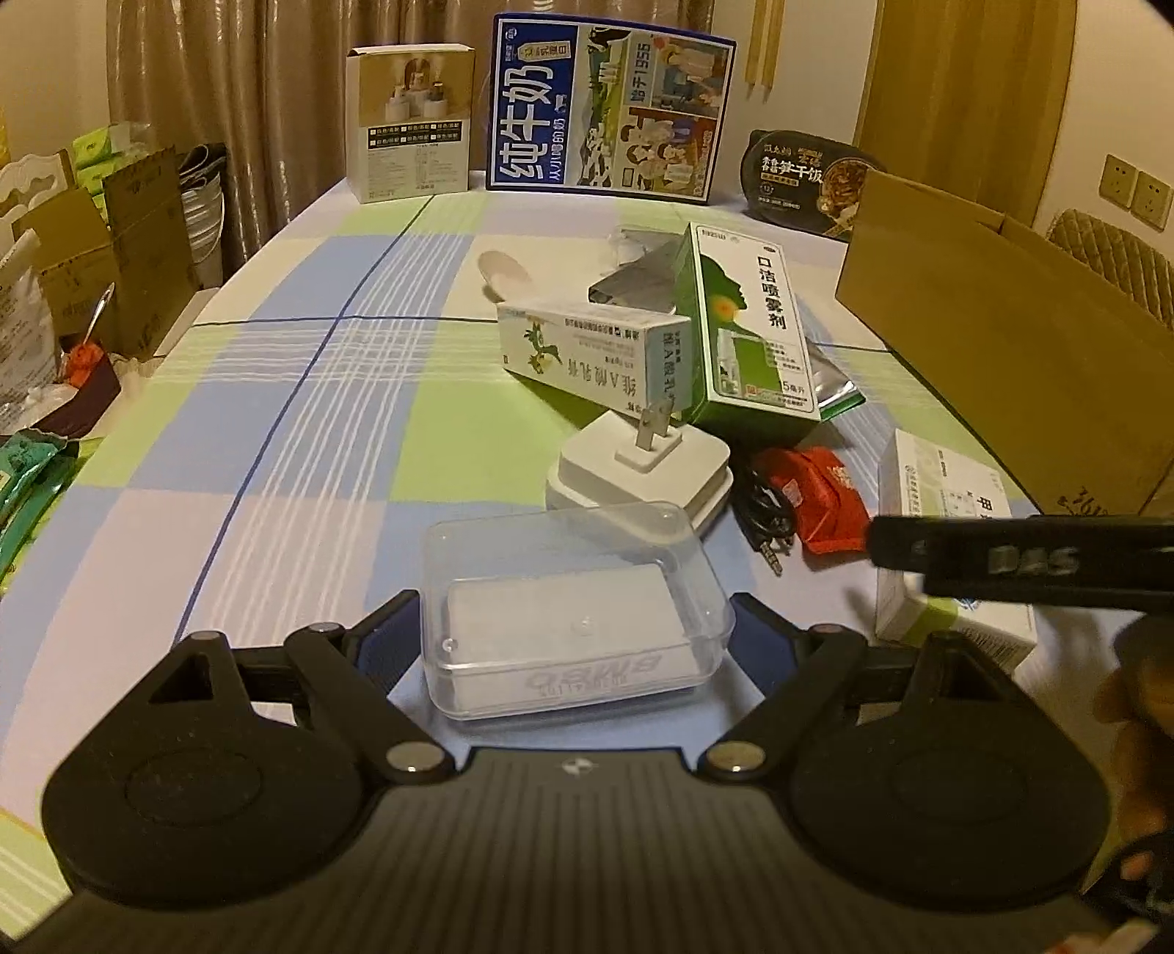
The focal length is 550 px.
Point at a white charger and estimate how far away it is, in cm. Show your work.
Location: (682, 465)
Edge pixels: (561, 451), (732, 478)
Apparent size = √((732 − 561)² + (478 − 451)²) = 173 px
True size ≈ 7.1 cm
Distance from the camera = focal length × true size / apparent size = 550 × 7.1 / 173 = 22.6 cm
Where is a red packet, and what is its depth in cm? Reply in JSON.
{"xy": [813, 478], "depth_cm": 22.0}
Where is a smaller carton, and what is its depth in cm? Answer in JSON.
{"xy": [625, 359], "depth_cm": 21.3}
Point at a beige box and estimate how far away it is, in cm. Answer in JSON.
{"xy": [409, 97], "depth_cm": 47.6}
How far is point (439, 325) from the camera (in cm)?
33.9
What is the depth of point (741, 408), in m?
0.22
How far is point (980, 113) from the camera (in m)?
0.60
